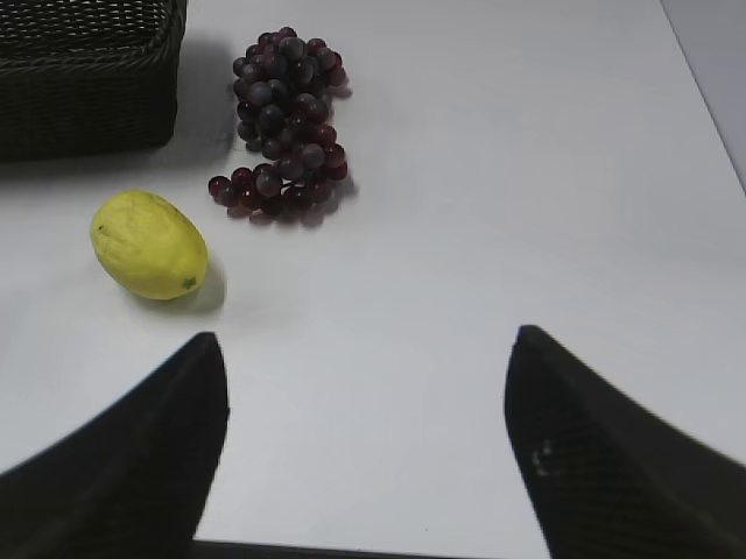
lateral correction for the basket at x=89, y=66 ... Left
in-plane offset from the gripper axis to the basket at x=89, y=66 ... Left: 0.184 m and up: 0.030 m
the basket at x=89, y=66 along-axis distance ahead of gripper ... 0.314 m
